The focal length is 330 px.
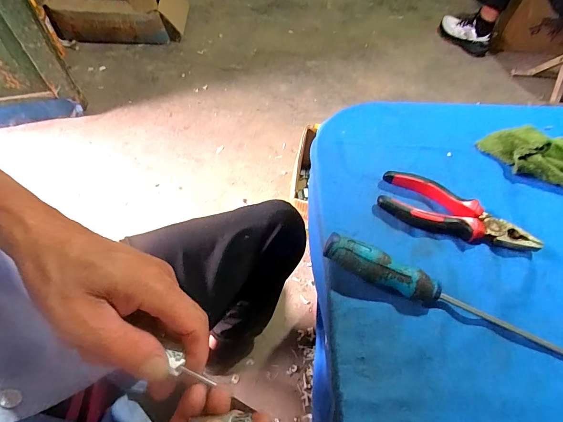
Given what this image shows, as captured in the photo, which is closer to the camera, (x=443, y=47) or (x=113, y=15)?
(x=113, y=15)

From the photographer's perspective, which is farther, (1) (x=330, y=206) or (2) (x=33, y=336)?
(1) (x=330, y=206)

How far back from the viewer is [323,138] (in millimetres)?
416

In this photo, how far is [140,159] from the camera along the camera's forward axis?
1.196m

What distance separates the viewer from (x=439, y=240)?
340 millimetres

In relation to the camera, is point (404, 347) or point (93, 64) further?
point (93, 64)

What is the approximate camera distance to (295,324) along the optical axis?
915mm

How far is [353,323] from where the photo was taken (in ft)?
0.960

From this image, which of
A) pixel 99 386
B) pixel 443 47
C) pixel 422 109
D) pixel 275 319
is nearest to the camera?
pixel 99 386

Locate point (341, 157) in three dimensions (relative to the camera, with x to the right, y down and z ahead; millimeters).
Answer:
(73, -65, 402)

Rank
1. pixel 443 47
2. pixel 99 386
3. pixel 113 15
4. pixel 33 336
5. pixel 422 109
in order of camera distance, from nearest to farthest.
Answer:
pixel 33 336, pixel 99 386, pixel 422 109, pixel 113 15, pixel 443 47

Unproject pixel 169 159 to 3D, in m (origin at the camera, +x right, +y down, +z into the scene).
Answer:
(-0.409, -0.188, 1.207)

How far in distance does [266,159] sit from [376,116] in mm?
811

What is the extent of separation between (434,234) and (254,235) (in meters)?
0.257

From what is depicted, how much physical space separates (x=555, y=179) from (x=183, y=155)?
1.081 metres

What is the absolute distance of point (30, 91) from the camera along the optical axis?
1150mm

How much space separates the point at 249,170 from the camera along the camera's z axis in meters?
1.189

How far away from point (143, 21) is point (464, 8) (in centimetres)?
161.2

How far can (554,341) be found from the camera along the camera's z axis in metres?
0.292

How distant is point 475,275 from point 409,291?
8.1 centimetres

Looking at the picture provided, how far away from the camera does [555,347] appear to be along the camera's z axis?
28.7 cm

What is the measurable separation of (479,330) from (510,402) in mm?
56

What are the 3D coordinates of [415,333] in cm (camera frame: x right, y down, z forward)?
(11.6, 10.7, 28.8)
